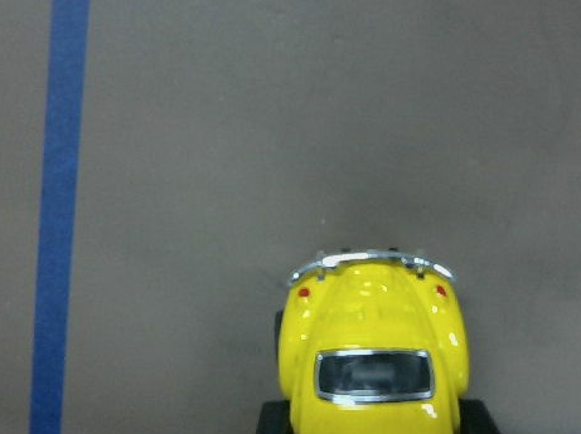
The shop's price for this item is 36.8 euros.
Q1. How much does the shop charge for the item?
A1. 36.8 euros

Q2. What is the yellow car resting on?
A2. The yellow car is on a plain grey surface.

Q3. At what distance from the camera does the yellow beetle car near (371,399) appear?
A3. 12.9 cm

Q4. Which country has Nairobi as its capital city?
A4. Kenya

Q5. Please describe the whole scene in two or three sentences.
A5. A shiny yellow toy car with a silver bumper and a dark window sits near the bottom of the view. The surface around it is plain and greyish, with a blue stripe running along the left side.

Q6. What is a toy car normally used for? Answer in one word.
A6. Play

